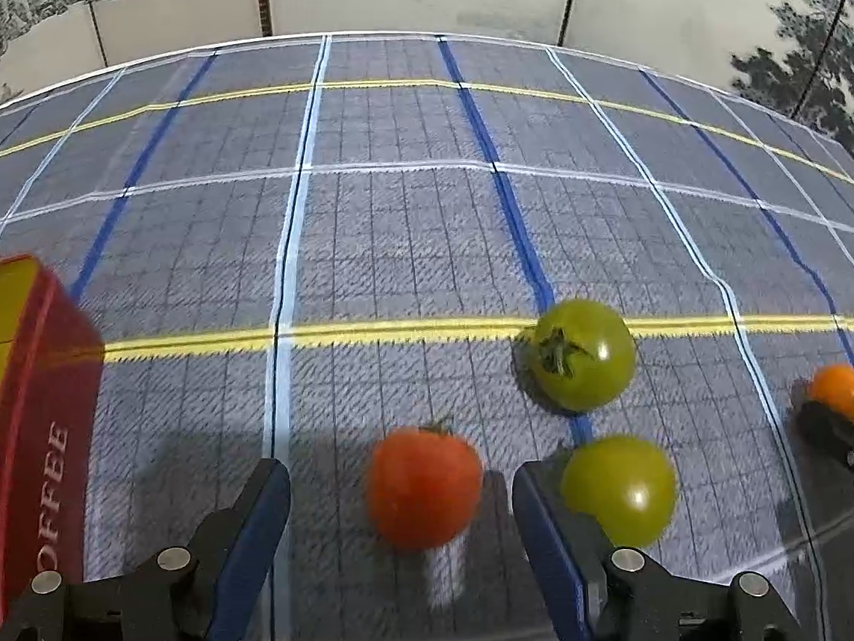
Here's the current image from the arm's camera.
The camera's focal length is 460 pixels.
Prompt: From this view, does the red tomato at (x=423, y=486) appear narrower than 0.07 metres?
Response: Yep

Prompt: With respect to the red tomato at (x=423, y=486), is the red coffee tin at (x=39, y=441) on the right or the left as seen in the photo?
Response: Left

